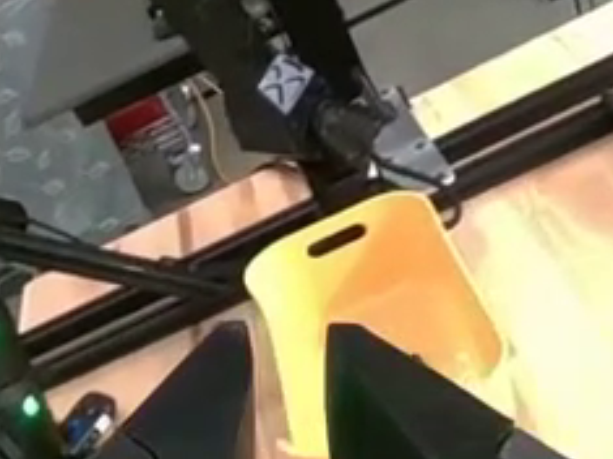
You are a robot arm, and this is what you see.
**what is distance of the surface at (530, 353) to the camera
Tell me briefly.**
Looks like 57.1 cm.

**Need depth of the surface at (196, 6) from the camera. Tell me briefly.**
Looks like 57.0 cm.

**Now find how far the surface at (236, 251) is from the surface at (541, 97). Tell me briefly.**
About 29.4 cm.

